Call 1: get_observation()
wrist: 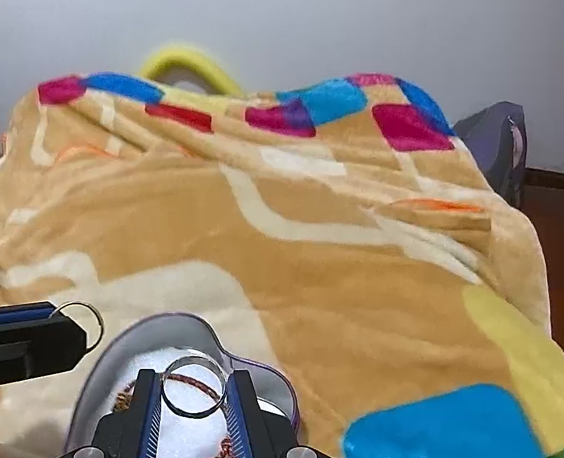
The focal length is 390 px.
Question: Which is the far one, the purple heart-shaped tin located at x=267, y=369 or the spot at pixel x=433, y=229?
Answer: The spot at pixel x=433, y=229.

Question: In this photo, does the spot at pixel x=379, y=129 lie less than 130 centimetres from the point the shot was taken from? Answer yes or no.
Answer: Yes.

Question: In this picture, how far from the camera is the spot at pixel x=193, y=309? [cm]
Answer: 23.4 centimetres.

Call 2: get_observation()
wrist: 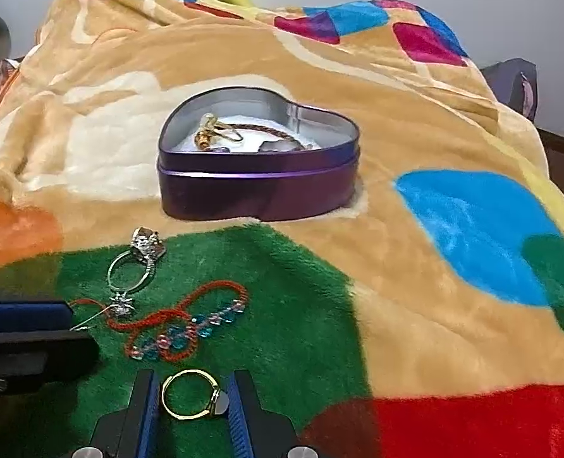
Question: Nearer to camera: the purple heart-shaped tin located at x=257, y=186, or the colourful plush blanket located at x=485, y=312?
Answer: The colourful plush blanket.

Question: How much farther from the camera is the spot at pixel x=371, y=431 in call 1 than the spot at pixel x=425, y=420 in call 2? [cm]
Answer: 6.0 centimetres.

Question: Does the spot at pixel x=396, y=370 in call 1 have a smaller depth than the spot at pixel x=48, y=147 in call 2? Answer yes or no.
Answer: Yes.

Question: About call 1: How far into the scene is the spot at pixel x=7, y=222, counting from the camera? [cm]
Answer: 41.5 centimetres.

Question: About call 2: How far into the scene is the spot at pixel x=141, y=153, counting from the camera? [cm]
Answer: 22.8 centimetres.

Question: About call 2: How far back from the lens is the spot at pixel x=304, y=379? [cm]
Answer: 11.9 centimetres.

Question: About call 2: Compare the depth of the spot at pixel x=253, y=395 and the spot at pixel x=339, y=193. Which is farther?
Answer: The spot at pixel x=339, y=193.

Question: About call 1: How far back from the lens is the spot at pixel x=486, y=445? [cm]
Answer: 15.3 centimetres.

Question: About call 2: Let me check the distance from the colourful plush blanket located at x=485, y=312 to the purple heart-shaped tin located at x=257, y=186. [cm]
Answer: 10.9 centimetres.

